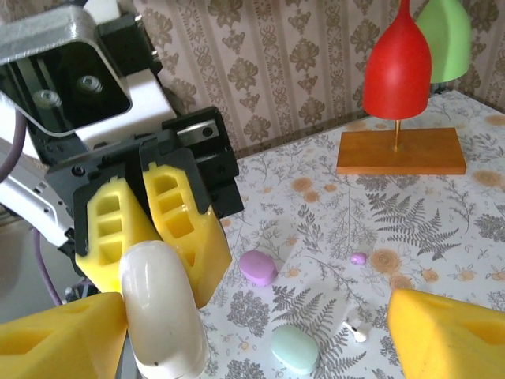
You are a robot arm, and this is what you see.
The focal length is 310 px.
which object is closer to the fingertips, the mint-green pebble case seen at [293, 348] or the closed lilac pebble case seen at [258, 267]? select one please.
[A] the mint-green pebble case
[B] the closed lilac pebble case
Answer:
[A] the mint-green pebble case
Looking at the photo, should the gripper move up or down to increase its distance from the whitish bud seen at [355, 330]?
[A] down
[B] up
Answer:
[B] up
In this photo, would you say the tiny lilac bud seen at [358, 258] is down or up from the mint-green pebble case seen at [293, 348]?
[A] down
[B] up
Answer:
[B] up
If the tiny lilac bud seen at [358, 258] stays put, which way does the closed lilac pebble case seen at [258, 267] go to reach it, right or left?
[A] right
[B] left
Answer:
[A] right
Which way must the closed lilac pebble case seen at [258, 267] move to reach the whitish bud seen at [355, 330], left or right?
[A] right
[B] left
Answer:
[A] right
